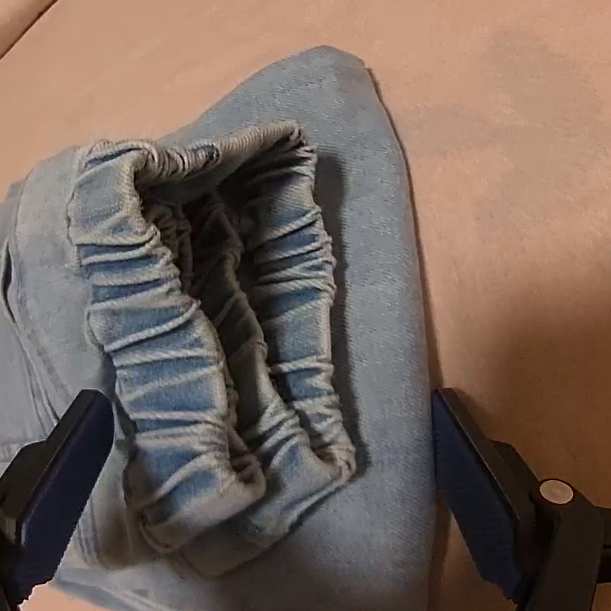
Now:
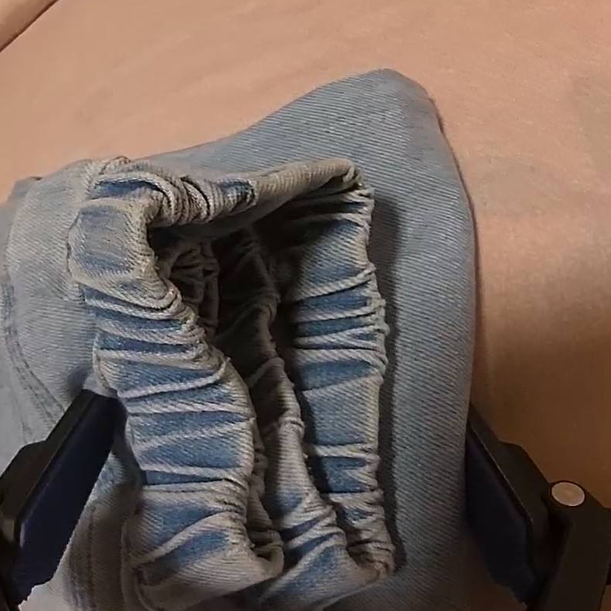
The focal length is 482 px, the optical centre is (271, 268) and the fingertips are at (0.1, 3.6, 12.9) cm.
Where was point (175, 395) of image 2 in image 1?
[153, 343]
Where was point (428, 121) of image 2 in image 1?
[363, 85]
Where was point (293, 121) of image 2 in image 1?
[245, 97]
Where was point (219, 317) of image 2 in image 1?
[193, 270]
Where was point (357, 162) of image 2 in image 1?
[301, 124]
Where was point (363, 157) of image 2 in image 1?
[306, 120]
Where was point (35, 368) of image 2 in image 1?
[39, 333]
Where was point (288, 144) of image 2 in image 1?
[243, 117]
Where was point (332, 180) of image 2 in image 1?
[281, 140]
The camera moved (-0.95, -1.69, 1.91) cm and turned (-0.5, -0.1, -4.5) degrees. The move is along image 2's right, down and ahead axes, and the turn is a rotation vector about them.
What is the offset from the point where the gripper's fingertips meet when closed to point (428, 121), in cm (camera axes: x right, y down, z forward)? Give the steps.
Match in image 1: (363, 85)
Lens distortion: too large to triangulate
Estimated depth ~ 12.7 cm
Right of the camera ~ 4.4 cm
Down from the camera ~ -4.2 cm
Offset = (right, down, depth) - fingertips = (4.4, -4.2, 12.7) - (0.1, 3.6, 12.9) = (4.3, -7.8, -0.2) cm
Would the fingertips close on that exact spot? no
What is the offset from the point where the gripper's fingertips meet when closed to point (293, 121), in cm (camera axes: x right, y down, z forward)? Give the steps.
Match in image 1: (245, 97)
Lens distortion: small
Corrected for the turn = (245, 97) rotated by (0.5, 0.1, 4.5) degrees = (259, 91)
Disparity in x = 259 - 293 = -34 px
Pixels from centre = 259 - 271 = -12 px
Depth = (focal length * move right - pixels from centre * move ahead) / disparity = (482 * (-0.95) - (-12) * 1.91) / (-34) = (-457.9 - (-22.92)) / (-34) = -434.98 / (-34) = 12.8 cm
Right of the camera = (x - centre x) * depth / focal length = (293 - 271) * 12.8 / 482 = 0.6 cm
Down from the camera = (y - centre y) * depth / focal length = (121 - 268) * 12.8 / 482 = -3.9 cm
Offset = (right, down, depth) - fingertips = (0.6, -3.9, 12.8) - (0.1, 3.6, 12.9) = (0.5, -7.5, -0.1) cm
Would the fingertips close on that exact spot? no
